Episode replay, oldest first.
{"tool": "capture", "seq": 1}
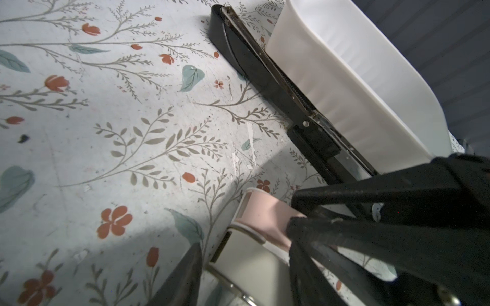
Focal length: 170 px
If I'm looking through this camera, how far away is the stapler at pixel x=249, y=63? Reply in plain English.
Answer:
The depth of the stapler at pixel x=249, y=63 is 17.4 centimetres.
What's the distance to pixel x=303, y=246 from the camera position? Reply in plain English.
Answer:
The depth of pixel x=303, y=246 is 9.9 centimetres.
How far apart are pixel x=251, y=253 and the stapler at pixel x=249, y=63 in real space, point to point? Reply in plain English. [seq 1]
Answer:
Going straight from pixel x=251, y=253 to the stapler at pixel x=249, y=63 covers 15.8 centimetres.
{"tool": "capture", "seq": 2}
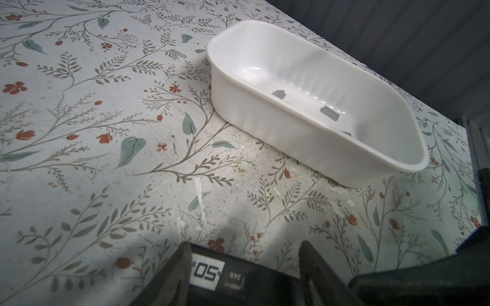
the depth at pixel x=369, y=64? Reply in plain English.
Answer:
From where the picture was taken, pixel x=369, y=64 is about 50.5 centimetres away.
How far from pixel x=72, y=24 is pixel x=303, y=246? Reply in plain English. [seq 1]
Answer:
Taking depth into account, pixel x=303, y=246 and pixel x=72, y=24 are 21.9 centimetres apart.
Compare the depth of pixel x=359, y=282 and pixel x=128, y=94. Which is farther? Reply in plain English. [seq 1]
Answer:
As for pixel x=359, y=282 and pixel x=128, y=94, the farther away is pixel x=128, y=94.
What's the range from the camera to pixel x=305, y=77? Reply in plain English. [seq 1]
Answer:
Pixel x=305, y=77 is at a depth of 18.3 centimetres.
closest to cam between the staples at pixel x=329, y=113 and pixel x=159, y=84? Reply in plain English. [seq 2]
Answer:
In the depth comparison of the staples at pixel x=329, y=113 and pixel x=159, y=84, the closer one is pixel x=159, y=84.
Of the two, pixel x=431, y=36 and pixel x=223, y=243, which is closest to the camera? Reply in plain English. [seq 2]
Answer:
Weighing pixel x=431, y=36 against pixel x=223, y=243 for camera distance, the nearer is pixel x=223, y=243.
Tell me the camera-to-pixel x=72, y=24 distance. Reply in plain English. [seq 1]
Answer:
Seen from the camera, pixel x=72, y=24 lies at a depth of 13.0 centimetres.
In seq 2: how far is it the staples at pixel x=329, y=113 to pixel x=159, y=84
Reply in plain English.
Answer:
A string stretched from the staples at pixel x=329, y=113 to pixel x=159, y=84 would measure 24.8 centimetres.
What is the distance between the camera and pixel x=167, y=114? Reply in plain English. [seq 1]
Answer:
The depth of pixel x=167, y=114 is 13.7 centimetres.
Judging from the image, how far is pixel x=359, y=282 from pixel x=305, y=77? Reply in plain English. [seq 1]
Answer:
distance from pixel x=359, y=282 to pixel x=305, y=77 is roughly 16.7 centimetres
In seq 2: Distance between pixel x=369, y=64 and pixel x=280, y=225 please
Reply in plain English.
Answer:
Measured in 3D, the distance from pixel x=369, y=64 to pixel x=280, y=225 is 57.1 centimetres.
